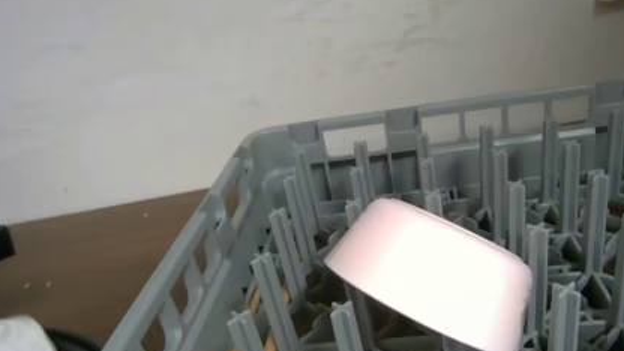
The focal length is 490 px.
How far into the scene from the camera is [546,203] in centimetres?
42.2

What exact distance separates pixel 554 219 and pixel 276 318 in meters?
0.262

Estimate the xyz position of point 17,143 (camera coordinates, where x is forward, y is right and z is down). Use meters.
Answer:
(0.632, -0.362, -0.038)

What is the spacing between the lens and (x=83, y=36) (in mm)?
581

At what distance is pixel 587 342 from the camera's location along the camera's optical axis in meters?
0.281

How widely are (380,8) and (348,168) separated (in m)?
0.202

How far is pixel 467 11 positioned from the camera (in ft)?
1.843

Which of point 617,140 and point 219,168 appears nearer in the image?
point 617,140

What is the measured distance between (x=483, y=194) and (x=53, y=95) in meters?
0.506

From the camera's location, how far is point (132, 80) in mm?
601

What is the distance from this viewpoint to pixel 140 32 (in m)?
0.579

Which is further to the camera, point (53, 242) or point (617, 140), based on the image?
point (53, 242)

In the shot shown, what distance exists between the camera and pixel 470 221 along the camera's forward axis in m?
0.426

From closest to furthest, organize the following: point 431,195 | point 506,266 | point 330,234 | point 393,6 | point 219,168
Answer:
point 506,266
point 431,195
point 330,234
point 393,6
point 219,168

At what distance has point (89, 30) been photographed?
57.9 cm

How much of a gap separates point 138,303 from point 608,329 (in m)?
0.280

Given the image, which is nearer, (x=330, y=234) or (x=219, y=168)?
(x=330, y=234)

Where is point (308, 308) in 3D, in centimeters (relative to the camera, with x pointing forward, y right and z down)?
(35.8, -0.2, 9.9)

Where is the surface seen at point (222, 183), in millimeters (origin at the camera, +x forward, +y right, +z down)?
(392, -69, 7)

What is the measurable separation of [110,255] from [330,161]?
10.45 inches

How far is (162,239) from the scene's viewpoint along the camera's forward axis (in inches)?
21.72

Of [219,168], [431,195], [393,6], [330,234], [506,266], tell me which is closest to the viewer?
[506,266]

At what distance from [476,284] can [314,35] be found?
41.5 centimetres
